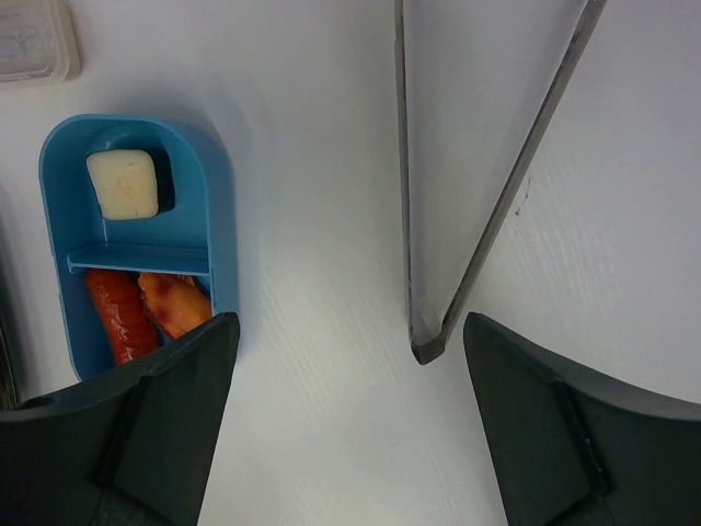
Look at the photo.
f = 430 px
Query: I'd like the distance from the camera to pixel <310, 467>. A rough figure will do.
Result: 13 inches
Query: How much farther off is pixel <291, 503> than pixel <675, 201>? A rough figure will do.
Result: 4 inches
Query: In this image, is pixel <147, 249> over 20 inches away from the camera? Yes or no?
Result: No
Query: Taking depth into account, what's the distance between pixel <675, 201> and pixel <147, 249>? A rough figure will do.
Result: 13 inches
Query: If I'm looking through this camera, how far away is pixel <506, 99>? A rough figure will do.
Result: 10 inches
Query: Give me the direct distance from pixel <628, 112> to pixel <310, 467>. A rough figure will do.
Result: 13 inches
